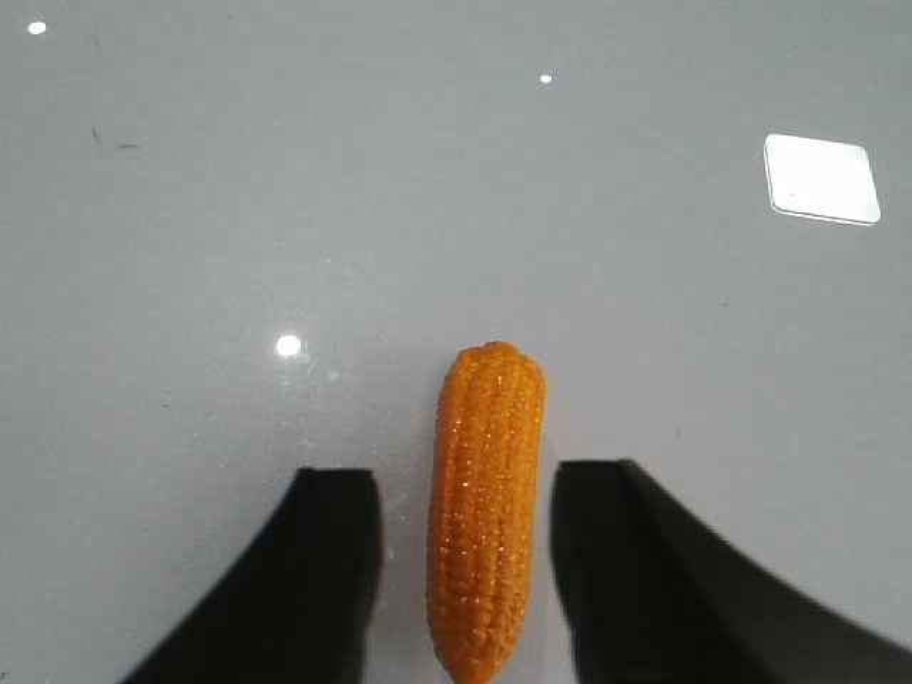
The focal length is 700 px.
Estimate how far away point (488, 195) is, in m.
0.41
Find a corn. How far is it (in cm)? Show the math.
Pixel: (492, 395)
Endpoints: (431, 508), (531, 517)
Span in pixels = sqrt((531 - 431)^2 + (517 - 508)^2) = 100 px
True span: about 3.9 cm
Distance from the camera = focal length * true span / span in pixels = 700 * 3.9 / 100 = 27.3 cm
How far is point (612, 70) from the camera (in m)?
0.48
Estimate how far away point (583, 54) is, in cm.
48.8
